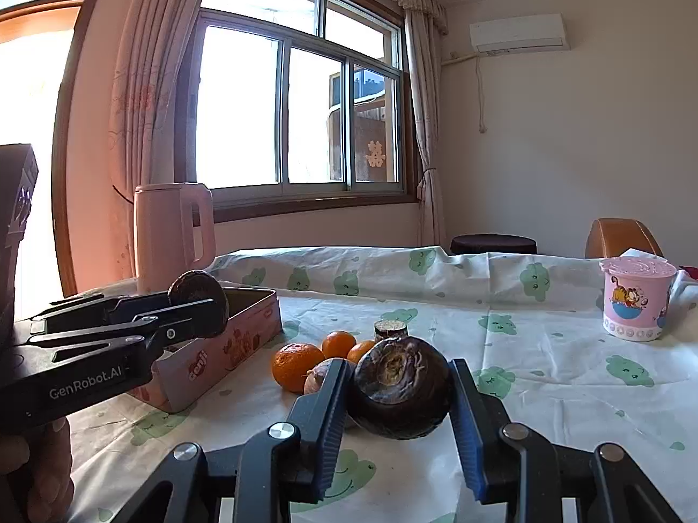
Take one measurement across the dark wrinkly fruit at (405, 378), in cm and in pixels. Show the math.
Physical span ≈ 3.5 cm
Edge pixels: (385, 437), (420, 338)
Span in pixels = √((420 - 385)² + (437 - 338)²) = 105 px
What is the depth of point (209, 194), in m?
0.515
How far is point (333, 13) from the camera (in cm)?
167.6
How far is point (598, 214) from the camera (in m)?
2.043
